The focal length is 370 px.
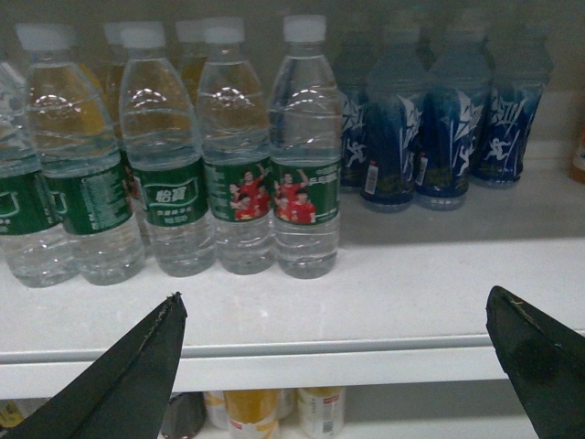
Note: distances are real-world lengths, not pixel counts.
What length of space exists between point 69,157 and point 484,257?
1.310 feet

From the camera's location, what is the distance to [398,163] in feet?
1.457

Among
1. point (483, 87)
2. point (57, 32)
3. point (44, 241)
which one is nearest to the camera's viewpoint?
point (57, 32)

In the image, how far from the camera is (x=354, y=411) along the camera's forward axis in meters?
0.556

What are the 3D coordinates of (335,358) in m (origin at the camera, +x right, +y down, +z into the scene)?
(0.025, 0.103, 0.290)

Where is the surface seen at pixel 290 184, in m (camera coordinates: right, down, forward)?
(-0.010, -0.037, 0.308)

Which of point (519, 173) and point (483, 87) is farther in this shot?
point (519, 173)

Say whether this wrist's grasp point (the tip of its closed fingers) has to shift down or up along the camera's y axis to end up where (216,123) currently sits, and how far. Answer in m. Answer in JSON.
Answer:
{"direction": "up", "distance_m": 0.107}

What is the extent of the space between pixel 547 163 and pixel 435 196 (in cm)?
25.1

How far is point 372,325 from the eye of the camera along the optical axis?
307mm

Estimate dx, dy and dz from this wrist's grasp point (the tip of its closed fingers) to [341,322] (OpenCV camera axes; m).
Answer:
(0.024, 0.056, 0.210)

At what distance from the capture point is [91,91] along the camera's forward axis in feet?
0.957

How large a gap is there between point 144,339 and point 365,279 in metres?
0.298

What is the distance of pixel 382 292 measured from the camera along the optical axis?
343mm

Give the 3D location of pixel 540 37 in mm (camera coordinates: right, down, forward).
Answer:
(287, -231, 442)

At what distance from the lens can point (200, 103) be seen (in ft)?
0.974

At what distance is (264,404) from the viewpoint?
0.440m

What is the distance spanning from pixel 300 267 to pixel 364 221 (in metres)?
0.139

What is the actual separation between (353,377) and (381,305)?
6.7 centimetres

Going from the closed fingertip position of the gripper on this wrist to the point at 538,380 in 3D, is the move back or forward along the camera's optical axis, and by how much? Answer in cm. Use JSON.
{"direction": "back", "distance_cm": 1.8}

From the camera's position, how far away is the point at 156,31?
0.903ft

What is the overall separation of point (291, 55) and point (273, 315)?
0.212 m

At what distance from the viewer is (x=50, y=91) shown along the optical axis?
0.275m

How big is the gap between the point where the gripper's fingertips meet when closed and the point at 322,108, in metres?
0.220

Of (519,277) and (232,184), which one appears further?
(519,277)

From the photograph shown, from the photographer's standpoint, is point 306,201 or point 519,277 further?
point 519,277

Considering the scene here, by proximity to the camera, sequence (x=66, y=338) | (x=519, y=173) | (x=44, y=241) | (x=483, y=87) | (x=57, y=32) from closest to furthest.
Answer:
(x=57, y=32), (x=66, y=338), (x=44, y=241), (x=483, y=87), (x=519, y=173)
